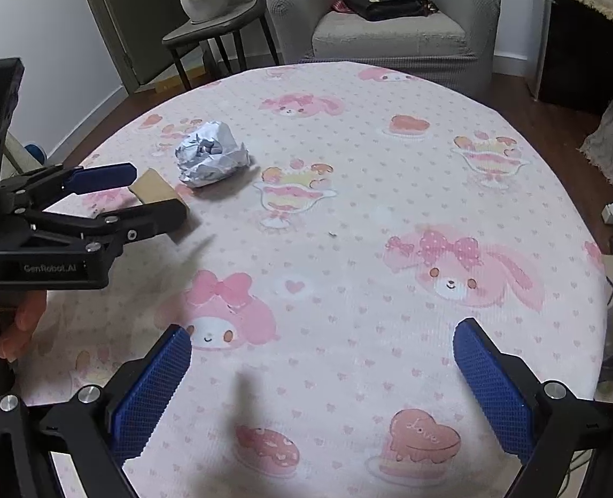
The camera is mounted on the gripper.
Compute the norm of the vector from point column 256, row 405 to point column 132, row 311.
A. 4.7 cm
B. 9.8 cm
B. 9.8 cm
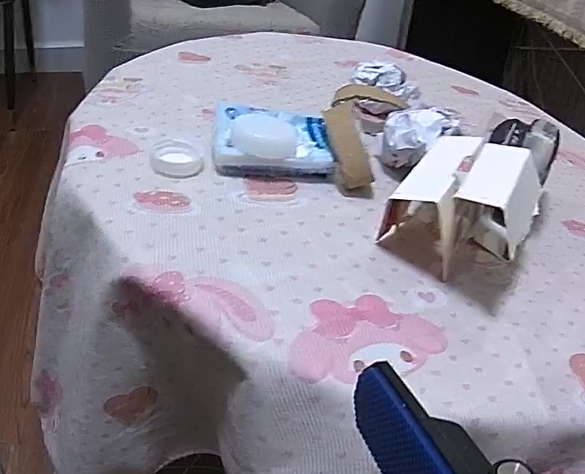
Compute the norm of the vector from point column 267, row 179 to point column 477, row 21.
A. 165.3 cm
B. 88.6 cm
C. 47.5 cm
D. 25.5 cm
A. 165.3 cm
